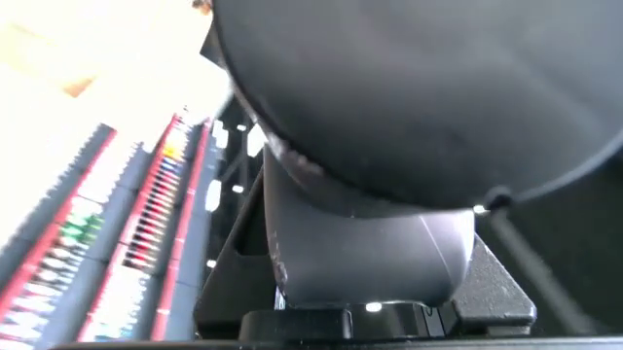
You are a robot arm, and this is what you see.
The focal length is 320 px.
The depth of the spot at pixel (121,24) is 36.6 inches.
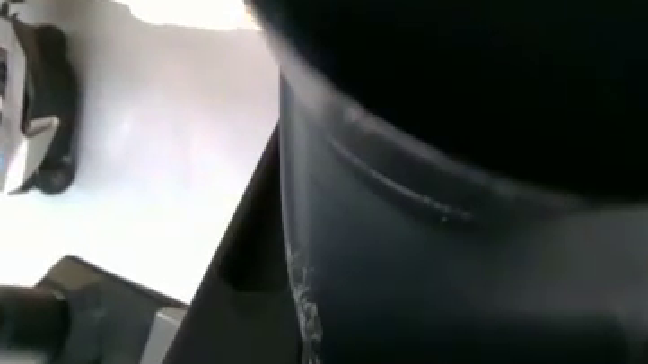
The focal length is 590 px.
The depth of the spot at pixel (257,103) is 62.0 inches.
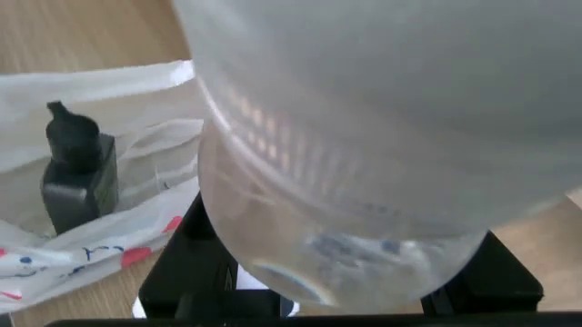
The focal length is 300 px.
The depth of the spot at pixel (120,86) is 13.4 inches.
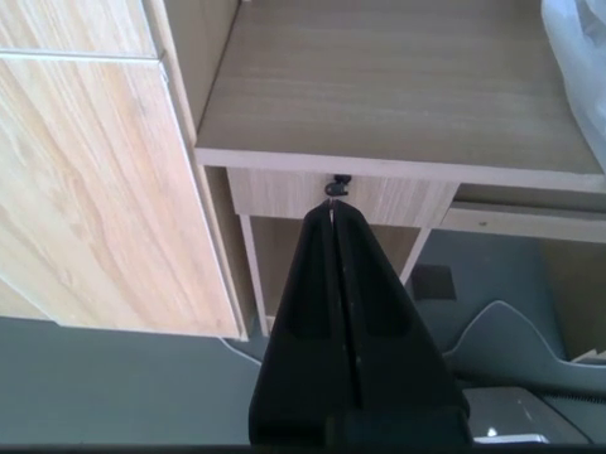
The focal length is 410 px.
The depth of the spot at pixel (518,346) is 41.0 inches.
